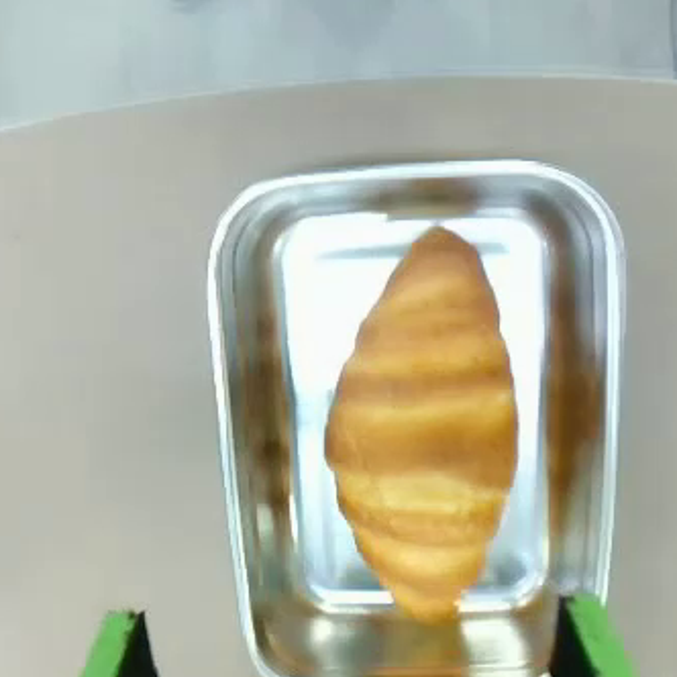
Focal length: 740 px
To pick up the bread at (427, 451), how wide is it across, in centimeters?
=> 6.3
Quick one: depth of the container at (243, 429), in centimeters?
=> 24.0
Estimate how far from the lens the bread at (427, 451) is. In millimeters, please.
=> 232
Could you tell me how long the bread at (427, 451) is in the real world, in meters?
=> 0.138
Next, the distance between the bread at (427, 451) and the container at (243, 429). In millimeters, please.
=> 60
